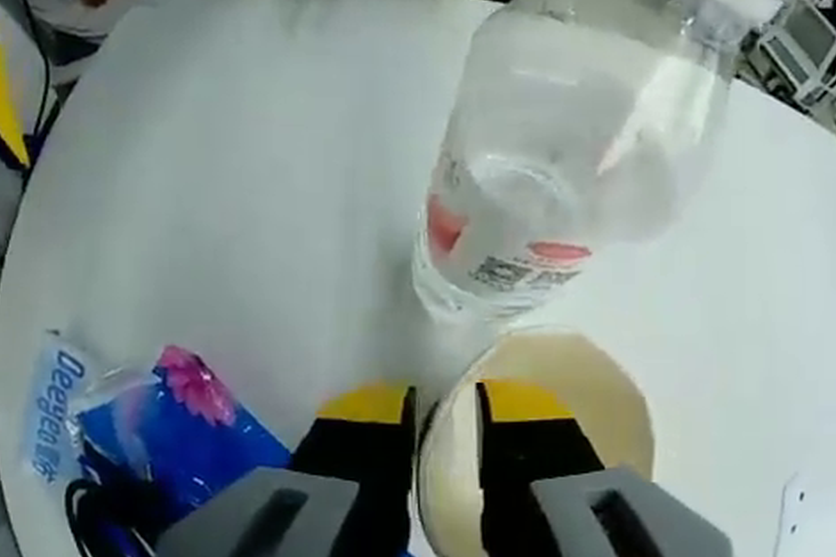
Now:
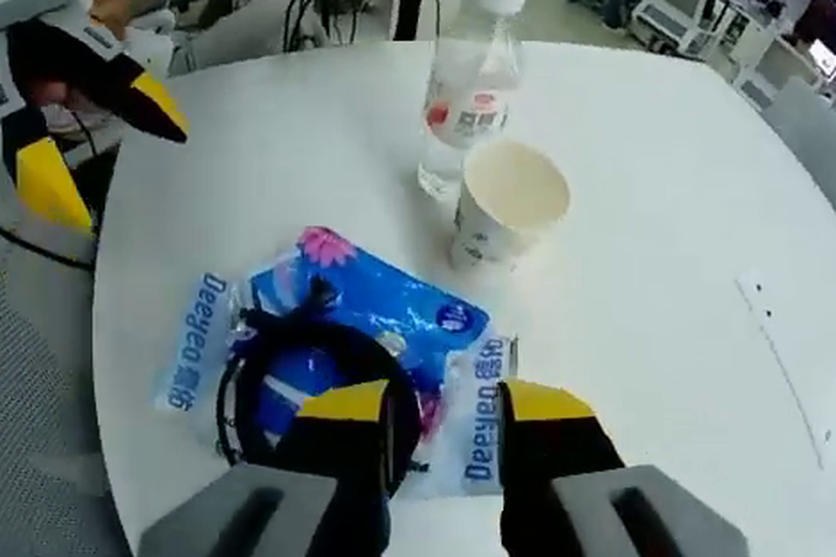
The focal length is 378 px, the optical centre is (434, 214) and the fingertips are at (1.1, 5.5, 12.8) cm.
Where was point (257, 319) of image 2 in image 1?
[91, 459]
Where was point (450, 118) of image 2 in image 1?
[466, 251]
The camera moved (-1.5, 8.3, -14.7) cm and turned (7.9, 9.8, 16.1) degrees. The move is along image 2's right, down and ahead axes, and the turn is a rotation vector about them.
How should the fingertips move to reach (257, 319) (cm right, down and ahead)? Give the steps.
Match in image 1: (91, 459)
Lens distortion: too large to triangulate
Depth by eye ≈ 18.6 cm
Right of the camera ≈ -9.8 cm
Down from the camera ≈ 5.8 cm
From the fingertips = (right, down, depth) − fingertips = (-9.8, 5.8, 18.6) − (1.1, 5.5, 12.8) = (-10.9, 0.3, 5.8) cm
Would closing now pinch that exact spot? no
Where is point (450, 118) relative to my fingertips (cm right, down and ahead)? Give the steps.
Match in image 1: (466, 251)
Lens distortion: small
Corrected for the turn = (466, 251) rotated by (-7.9, -9.8, -16.1) degrees = (419, 302)
Disparity in y = 302 − 118 = 184 px
Pixels from centre = 302 − 214 = 88 px
Depth = (focal length × move down − pixels from centre × move ahead) / disparity = (378 × 8.3 − 88 × (-14.7)) / 184 = (3137.4 − (-1293.6)) / 184 = 4431 / 184 = 24.1 cm
Right of the camera ≈ 1.1 cm
Down from the camera ≈ -6.3 cm
From the fingertips = (right, down, depth) − fingertips = (1.1, -6.3, 24.1) − (1.1, 5.5, 12.8) = (0.0, -11.8, 11.3) cm
Would closing now pinch that exact spot? no
